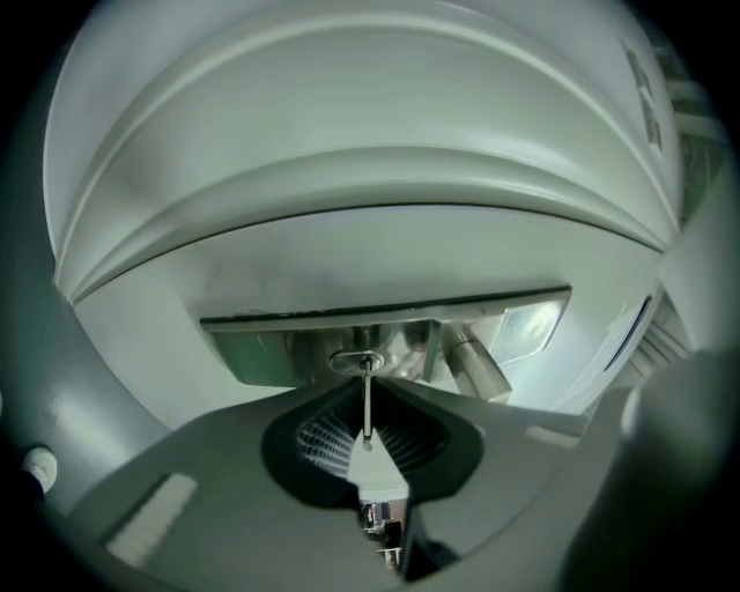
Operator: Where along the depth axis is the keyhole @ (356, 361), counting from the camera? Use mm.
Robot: 120 millimetres
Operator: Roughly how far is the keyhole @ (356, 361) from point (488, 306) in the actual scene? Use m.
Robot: 0.096 metres
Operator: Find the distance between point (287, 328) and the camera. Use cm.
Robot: 11.0 centimetres
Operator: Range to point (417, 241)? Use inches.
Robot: 3.4 inches
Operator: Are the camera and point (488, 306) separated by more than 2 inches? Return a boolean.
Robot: true
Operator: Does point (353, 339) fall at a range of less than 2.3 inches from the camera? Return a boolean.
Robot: false
